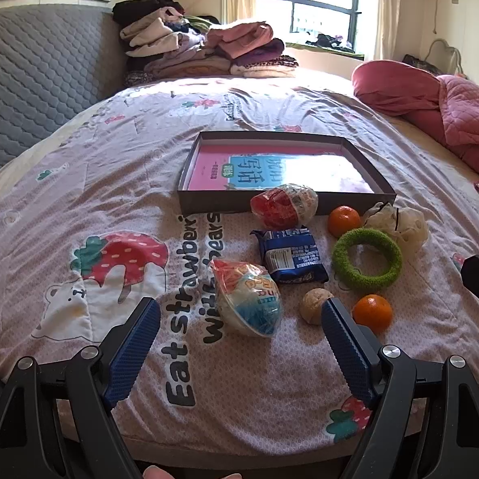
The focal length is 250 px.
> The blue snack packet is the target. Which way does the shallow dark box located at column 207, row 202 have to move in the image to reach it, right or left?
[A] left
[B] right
[B]
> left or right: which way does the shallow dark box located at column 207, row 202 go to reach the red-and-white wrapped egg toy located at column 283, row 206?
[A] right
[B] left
[A]
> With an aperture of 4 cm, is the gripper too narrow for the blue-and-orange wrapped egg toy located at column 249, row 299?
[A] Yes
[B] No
[A]
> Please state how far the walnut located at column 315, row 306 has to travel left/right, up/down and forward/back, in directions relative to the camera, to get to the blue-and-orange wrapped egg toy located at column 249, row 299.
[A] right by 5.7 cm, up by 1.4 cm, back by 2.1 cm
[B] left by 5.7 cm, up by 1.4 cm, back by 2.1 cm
[B]
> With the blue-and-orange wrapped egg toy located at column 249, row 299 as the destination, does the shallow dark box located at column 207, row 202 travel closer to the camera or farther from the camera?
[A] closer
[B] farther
[A]
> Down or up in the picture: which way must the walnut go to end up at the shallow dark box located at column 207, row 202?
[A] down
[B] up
[B]
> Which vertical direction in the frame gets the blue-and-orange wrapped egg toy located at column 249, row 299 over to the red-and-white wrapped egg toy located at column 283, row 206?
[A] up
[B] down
[A]
